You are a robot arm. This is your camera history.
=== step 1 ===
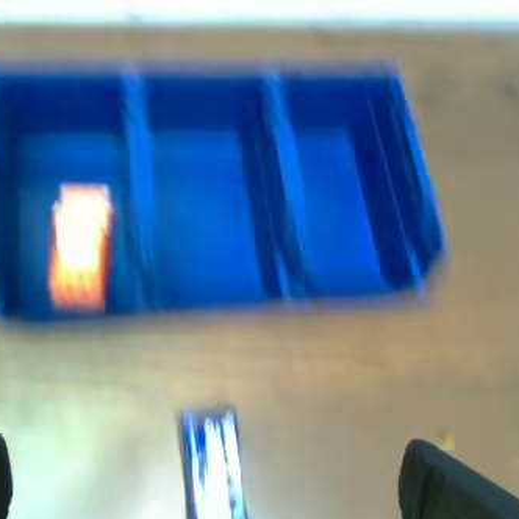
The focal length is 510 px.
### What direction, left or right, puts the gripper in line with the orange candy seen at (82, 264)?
Left

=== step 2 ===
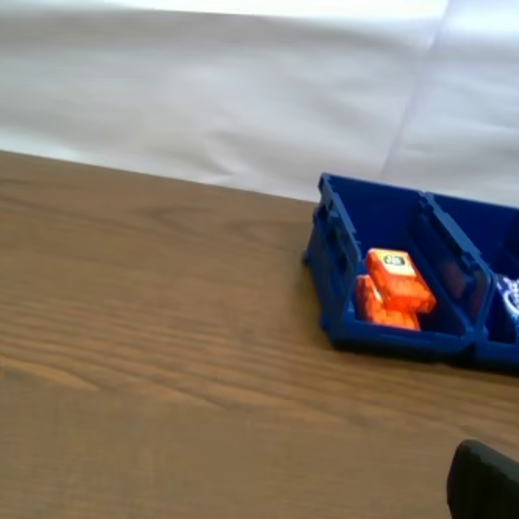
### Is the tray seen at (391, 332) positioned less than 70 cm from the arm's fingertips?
Yes

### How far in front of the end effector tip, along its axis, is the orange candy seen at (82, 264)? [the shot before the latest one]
23.4 cm

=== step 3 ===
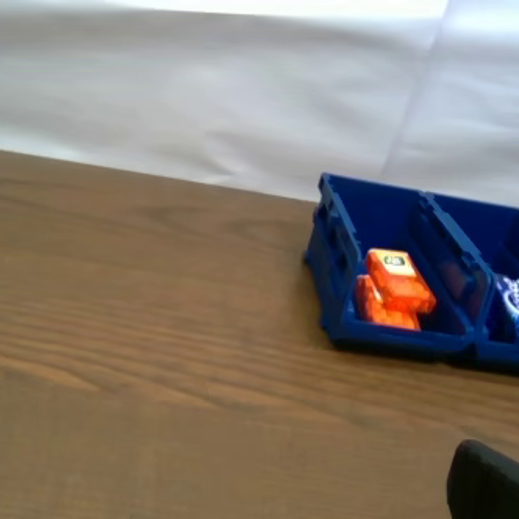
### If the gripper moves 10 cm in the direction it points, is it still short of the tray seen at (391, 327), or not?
Yes

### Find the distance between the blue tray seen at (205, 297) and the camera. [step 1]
38.5 cm

